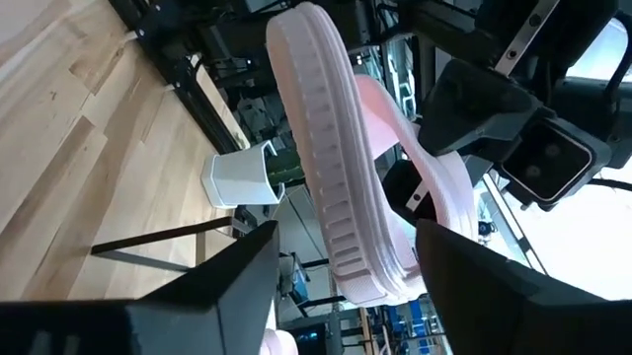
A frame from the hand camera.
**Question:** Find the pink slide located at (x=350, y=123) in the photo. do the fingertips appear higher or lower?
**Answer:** Lower

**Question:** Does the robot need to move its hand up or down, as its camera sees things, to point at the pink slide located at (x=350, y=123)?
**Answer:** Up

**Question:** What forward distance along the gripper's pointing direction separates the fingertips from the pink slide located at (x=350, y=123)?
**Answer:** 1.3cm

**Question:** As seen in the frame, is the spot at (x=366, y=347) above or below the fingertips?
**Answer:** Below

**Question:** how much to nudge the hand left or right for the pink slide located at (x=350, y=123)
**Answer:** 0.1cm to the left

